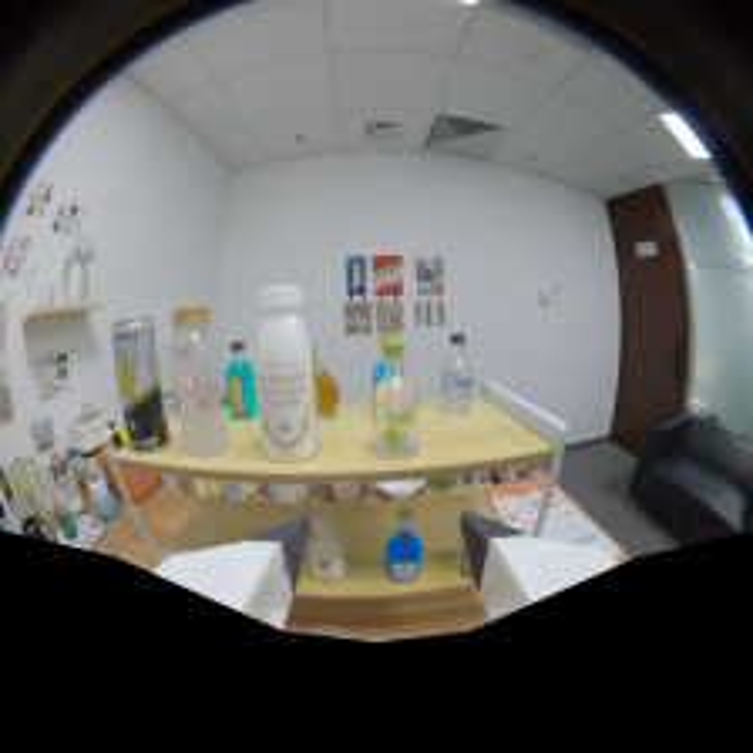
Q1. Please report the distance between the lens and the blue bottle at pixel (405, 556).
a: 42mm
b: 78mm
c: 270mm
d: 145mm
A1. c

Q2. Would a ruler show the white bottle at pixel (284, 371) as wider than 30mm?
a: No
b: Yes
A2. b

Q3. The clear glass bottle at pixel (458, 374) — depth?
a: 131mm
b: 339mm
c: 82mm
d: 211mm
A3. b

